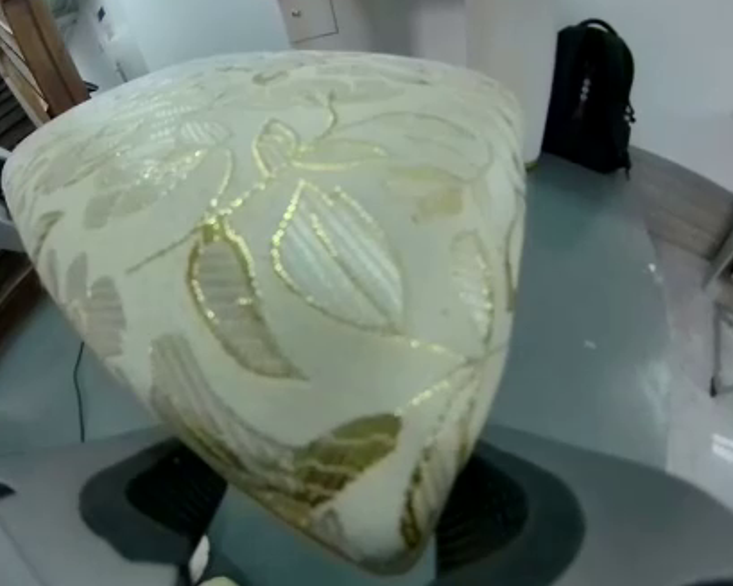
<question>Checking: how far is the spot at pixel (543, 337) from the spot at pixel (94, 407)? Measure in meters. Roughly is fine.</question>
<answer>1.04 m</answer>
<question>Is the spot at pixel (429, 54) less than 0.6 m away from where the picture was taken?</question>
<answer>No</answer>
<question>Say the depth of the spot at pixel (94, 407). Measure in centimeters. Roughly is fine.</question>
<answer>45 cm</answer>
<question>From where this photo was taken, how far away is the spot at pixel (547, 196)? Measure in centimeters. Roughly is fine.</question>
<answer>78 cm</answer>
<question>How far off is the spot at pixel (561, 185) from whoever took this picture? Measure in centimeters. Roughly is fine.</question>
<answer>81 cm</answer>
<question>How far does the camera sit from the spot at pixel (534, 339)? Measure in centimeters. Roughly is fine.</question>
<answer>49 cm</answer>
